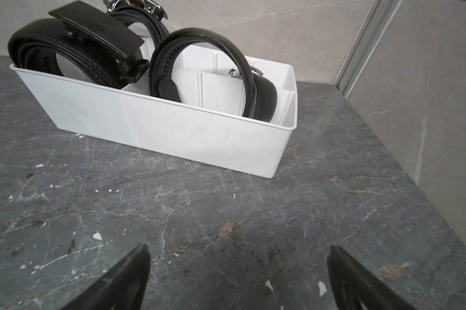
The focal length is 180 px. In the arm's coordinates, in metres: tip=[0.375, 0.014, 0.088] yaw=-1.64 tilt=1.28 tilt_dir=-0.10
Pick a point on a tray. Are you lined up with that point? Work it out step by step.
Tray: pixel (160, 128)
Where the gripper would land if lowered vertically: (233, 289)
Error right in the image ≈ -0.094 m
Error up in the image ≈ 0.133 m
Image right, in the arm's axes = (cos(yaw), sin(yaw)) = (cos(-1.64), sin(-1.64)) = (-0.069, -0.998)
Image up, in the arm's axes = (-sin(yaw), cos(yaw)) = (0.998, -0.069)
Move = error right × image right + error up × image up = -0.094 × (-0.069, -0.998) + 0.133 × (0.998, -0.069) = (0.139, 0.085) m
Target = tip + move = (0.375, 0.014) + (0.139, 0.085) = (0.514, 0.099) m
Distance to move = √(0.139² + 0.085²) = 0.163 m
Lined up (within 0.02 m)? 0.163 ≥ 0.02, so no
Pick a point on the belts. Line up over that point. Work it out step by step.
Belts: pixel (36, 52)
Where the gripper would land if lowered vertically: (233, 289)
Error right in the image ≈ -0.213 m
Error up in the image ≈ 0.158 m
Image right, in the arm's axes = (cos(yaw), sin(yaw)) = (cos(-1.64), sin(-1.64)) = (-0.069, -0.998)
Image up, in the arm's axes = (-sin(yaw), cos(yaw)) = (0.998, -0.069)
Move = error right × image right + error up × image up = -0.213 × (-0.069, -0.998) + 0.158 × (0.998, -0.069) = (0.172, 0.202) m
Target = tip + move = (0.375, 0.014) + (0.172, 0.202) = (0.547, 0.216) m
Distance to move = √(0.172² + 0.202²) = 0.265 m
Lined up before moving (within 0.02 m)? 0.265 ≥ 0.02, so no
